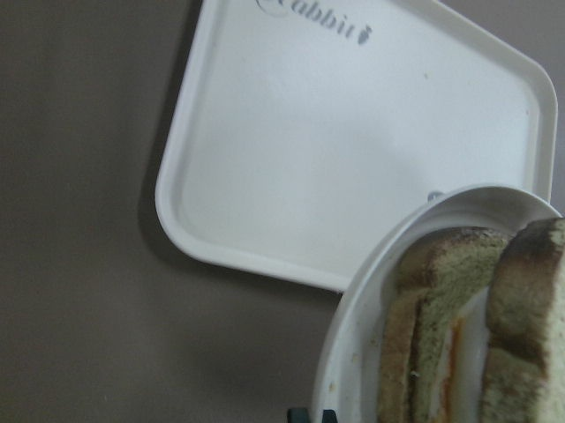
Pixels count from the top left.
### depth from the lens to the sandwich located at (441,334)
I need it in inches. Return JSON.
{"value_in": 6.8}

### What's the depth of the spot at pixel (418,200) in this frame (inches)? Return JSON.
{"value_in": 11.9}

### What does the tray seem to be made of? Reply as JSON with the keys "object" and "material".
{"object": "tray", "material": "plastic"}

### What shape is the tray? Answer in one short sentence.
It is rectangular with rounded corners.

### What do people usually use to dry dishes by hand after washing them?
A dish towel

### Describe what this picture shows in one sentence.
A sandwich on a white dish sits in the lower right, partly over a pale tray with printed lettering, on a plain grey-brown surface.

